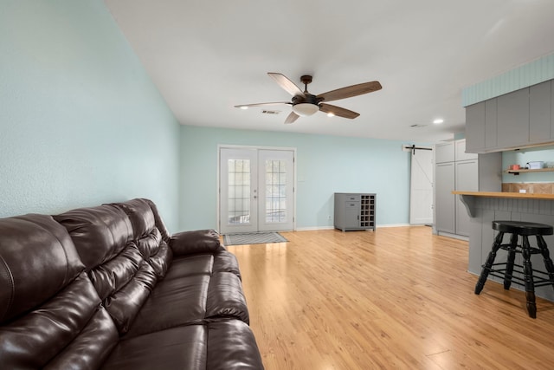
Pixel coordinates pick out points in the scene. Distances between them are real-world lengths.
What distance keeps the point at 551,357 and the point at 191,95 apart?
4363mm

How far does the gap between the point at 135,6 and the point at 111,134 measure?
3.20 ft

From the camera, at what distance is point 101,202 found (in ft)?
5.70

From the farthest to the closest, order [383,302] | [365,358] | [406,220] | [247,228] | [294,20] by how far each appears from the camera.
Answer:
[406,220]
[247,228]
[383,302]
[294,20]
[365,358]

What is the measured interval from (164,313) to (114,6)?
2.15 meters

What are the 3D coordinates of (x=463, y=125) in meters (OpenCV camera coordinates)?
(3.94, -1.26, 4.94)

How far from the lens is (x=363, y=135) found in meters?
6.06

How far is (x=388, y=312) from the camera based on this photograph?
6.77 ft

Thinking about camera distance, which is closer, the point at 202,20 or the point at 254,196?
the point at 202,20

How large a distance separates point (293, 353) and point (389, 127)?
5003 mm

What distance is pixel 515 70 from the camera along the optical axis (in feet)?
8.70

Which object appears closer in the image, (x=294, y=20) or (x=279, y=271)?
(x=294, y=20)

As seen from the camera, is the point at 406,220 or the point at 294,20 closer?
the point at 294,20

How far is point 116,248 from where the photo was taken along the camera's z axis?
1.28 meters

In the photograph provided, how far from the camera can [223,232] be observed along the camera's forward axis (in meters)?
5.45

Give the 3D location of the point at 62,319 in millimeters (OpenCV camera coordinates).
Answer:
(-693, 434, 757)

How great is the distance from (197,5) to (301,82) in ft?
4.88

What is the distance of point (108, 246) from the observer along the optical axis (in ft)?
3.87

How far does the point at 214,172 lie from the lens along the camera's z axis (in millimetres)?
5367

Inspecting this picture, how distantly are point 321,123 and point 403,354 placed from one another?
4133 mm

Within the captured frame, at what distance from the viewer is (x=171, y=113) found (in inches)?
166

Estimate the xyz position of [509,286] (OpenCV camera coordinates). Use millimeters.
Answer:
(2488, 1084, 2504)

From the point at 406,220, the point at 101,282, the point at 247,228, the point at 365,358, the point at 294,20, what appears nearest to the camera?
the point at 101,282
